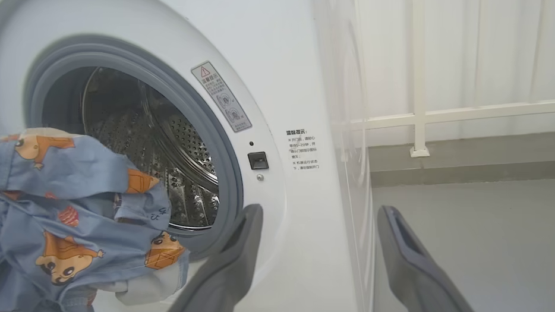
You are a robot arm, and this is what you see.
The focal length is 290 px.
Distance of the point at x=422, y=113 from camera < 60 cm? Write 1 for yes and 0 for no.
0
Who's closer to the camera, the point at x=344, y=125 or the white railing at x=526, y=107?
The point at x=344, y=125, I think.
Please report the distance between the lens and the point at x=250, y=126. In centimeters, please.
That's 32.9 cm.
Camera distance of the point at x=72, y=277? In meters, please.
It's roughly 0.246 m from the lens.
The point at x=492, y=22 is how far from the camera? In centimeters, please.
It's about 82.9 cm away.
